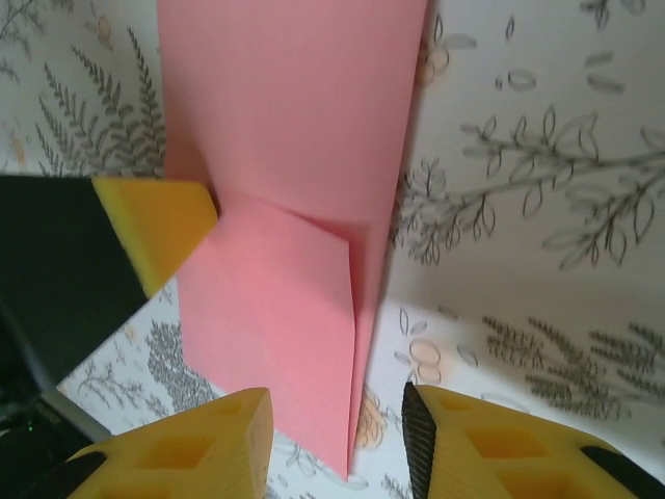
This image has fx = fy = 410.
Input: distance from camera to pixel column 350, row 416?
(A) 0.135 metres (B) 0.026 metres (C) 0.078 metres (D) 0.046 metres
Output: A
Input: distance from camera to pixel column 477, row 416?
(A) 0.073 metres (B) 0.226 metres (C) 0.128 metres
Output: A
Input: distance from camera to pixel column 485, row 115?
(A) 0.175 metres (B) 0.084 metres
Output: B
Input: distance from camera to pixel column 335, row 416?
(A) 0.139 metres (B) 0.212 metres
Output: A
